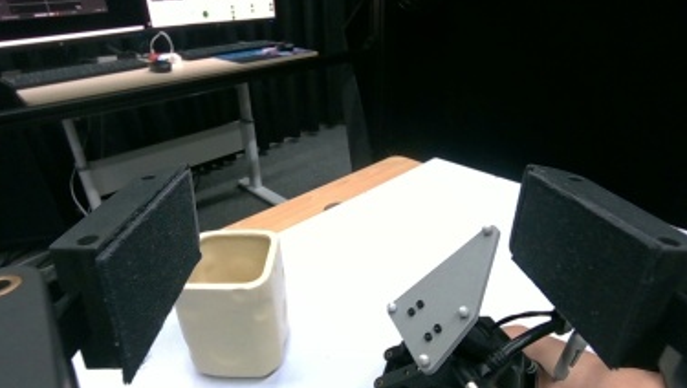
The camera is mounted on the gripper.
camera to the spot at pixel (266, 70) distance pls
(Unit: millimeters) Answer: Approx. 1333 millimeters
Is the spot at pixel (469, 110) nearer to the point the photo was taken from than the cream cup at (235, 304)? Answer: Nope
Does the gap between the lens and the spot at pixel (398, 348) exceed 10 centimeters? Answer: Yep
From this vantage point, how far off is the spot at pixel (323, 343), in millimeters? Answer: Approx. 380 millimeters
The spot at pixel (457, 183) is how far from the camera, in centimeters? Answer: Approx. 68.7 centimeters
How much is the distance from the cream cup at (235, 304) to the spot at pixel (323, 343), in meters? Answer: Approx. 0.122 meters
